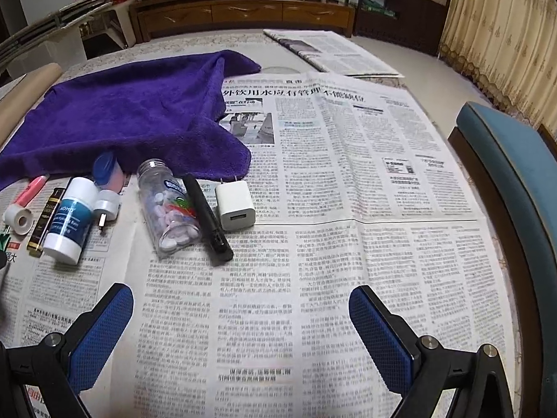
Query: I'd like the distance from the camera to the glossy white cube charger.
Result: Approximately 189mm.
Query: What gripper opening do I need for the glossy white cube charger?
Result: I'd put it at 27mm.
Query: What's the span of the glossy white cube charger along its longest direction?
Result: It's 39mm long.
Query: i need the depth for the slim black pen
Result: The depth is 191mm.
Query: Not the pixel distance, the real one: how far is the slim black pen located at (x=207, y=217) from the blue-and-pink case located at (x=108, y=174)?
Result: It comes to 105mm.
